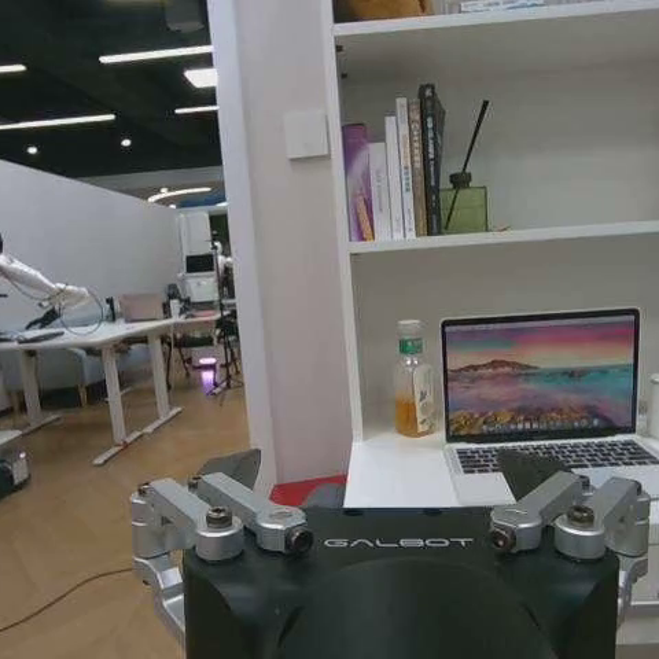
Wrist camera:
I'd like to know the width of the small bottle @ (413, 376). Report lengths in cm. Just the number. 6.5
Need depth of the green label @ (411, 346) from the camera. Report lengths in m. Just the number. 0.938
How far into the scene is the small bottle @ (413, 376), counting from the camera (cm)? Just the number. 93.0
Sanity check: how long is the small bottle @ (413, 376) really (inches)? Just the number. 7.9
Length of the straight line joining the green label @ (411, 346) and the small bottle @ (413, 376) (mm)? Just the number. 53
